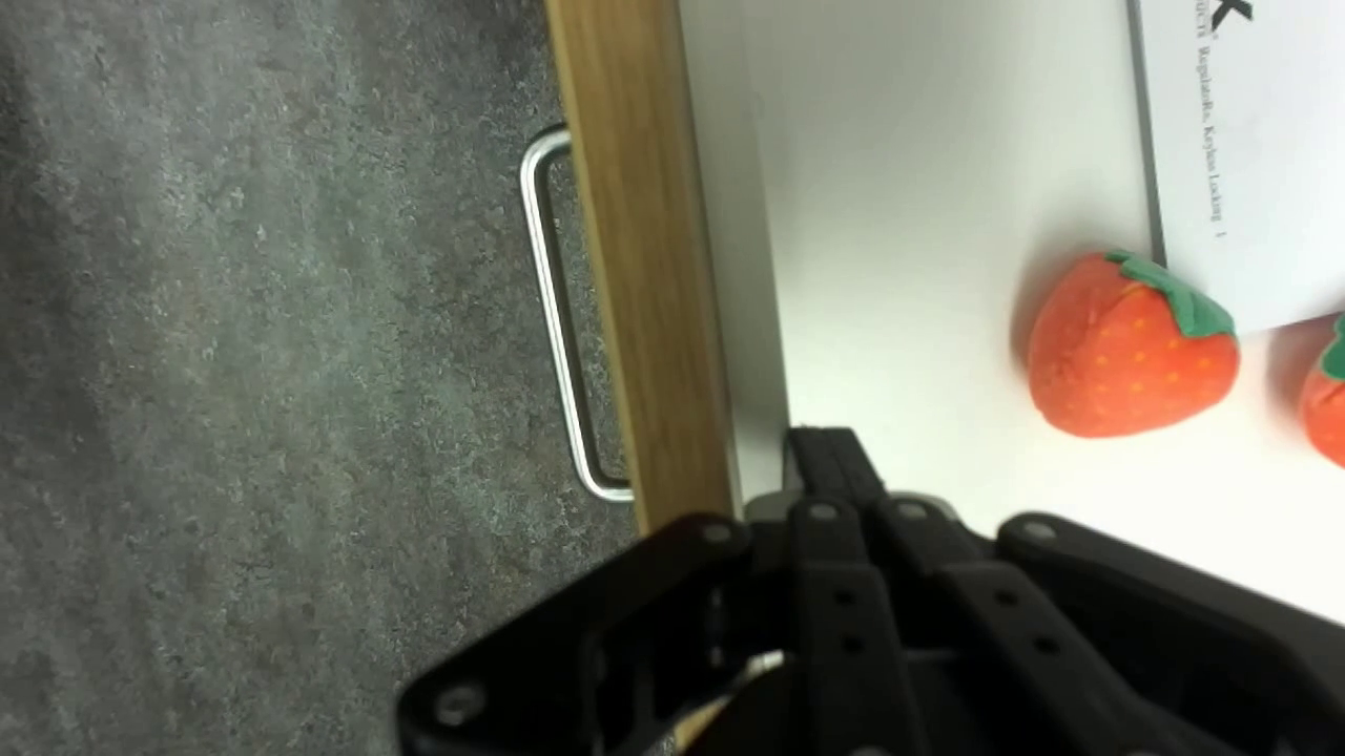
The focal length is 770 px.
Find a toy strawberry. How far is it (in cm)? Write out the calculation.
Pixel: (1130, 345)
Endpoints: (1078, 435), (1177, 282)
Span in pixels = √((1177 - 1078)² + (435 - 282)²) = 182 px
True span ≈ 4.9 cm
Distance = focal length × true span / span in pixels = 770 × 4.9 / 182 = 20.7 cm
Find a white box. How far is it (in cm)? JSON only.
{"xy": [1250, 137], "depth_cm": 22.0}
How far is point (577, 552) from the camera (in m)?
1.135
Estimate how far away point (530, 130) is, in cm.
95.4
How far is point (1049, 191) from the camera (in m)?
0.229
